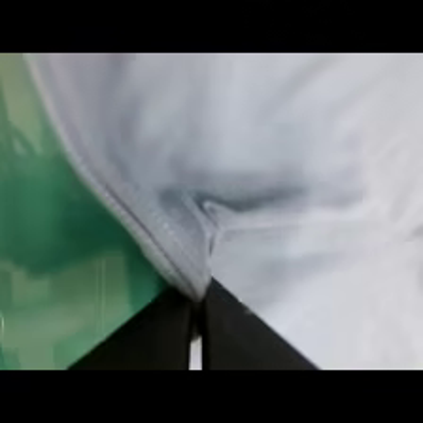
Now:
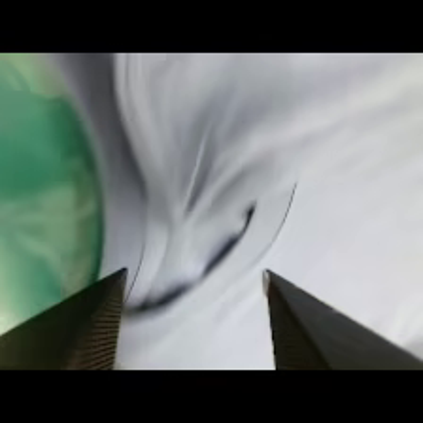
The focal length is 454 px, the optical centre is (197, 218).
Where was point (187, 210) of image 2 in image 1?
moved
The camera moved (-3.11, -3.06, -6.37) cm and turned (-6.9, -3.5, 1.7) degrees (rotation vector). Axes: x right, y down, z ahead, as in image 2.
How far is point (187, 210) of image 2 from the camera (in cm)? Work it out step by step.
Same point in image 1: it moved, so can't triangulate
Estimated depth ≈ 26.5 cm
